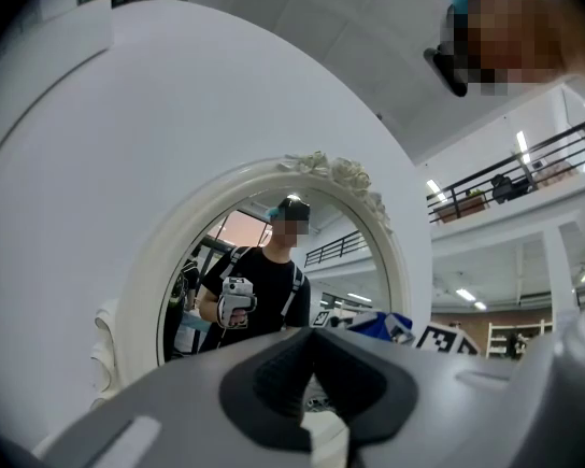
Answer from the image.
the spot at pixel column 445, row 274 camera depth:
107.2 in
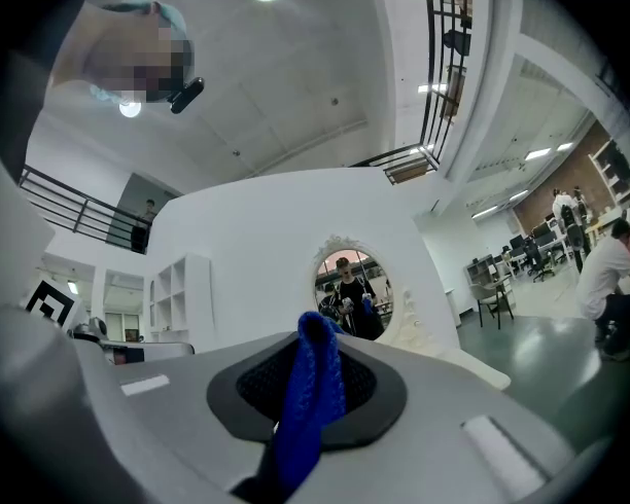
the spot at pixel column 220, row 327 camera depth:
43.1 in
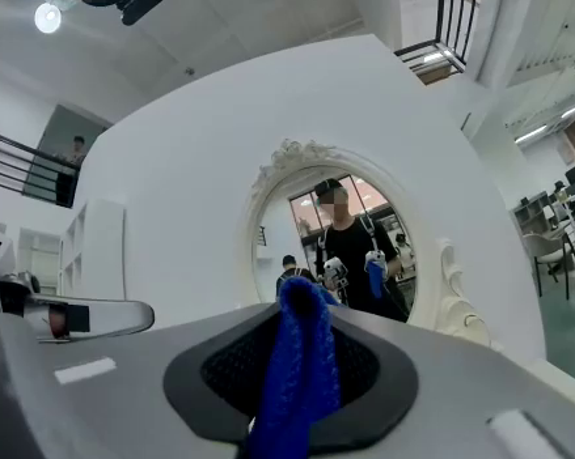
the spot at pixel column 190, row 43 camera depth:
109.6 in
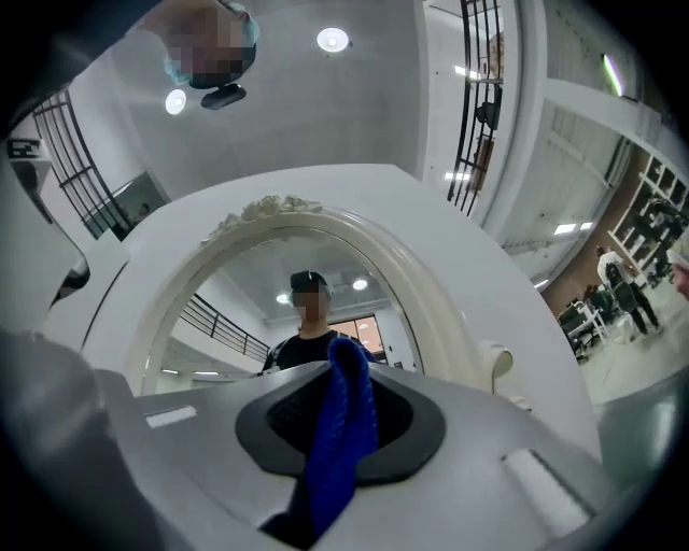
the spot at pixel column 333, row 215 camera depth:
11.5 in
